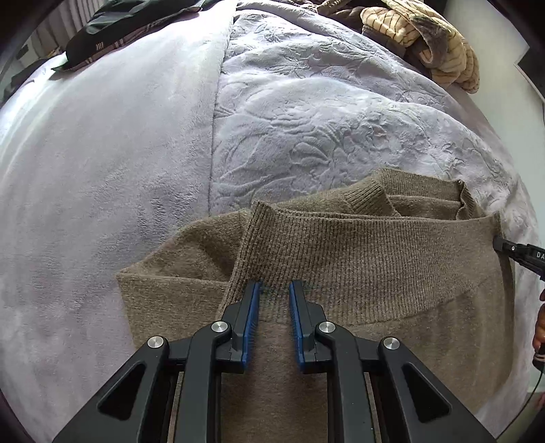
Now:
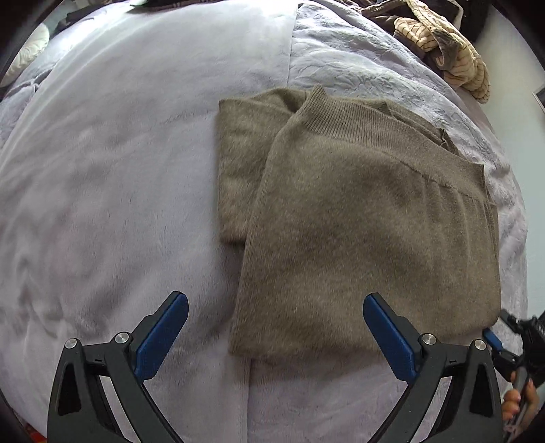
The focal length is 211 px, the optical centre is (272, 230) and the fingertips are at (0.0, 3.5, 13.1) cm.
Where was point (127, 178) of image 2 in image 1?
[74, 378]
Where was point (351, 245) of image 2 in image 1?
out of view
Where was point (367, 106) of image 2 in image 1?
[349, 217]
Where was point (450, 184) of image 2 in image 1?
[469, 286]
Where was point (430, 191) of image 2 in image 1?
[444, 318]
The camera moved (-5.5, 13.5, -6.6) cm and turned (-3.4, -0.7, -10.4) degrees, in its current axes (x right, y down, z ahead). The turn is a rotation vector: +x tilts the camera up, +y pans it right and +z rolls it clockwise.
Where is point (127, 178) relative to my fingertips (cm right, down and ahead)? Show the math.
Match in image 1: (74, 378)
Lens distortion: too large to triangulate
Depth by eye ≈ 14.7 cm
Right of the camera ≈ -12.5 cm
Down from the camera ≈ -4.5 cm
From the fingertips = (right, down, depth) - fingertips = (-12.5, -4.5, 14.7) - (0.0, 3.5, 13.1) = (-12.5, -8.0, 1.6) cm
Would closing now pinch that exact spot? no
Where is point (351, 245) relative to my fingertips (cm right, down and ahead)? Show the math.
Match in image 1: out of view, so can't triangulate
Depth by eye ≈ 15.5 cm
Right of the camera ≈ 6.1 cm
Down from the camera ≈ 1.2 cm
From the fingertips = (right, down, depth) - fingertips = (6.1, 1.2, 15.5) - (0.0, 3.5, 13.1) = (6.1, -2.3, 2.4) cm
Would closing now pinch that exact spot? no
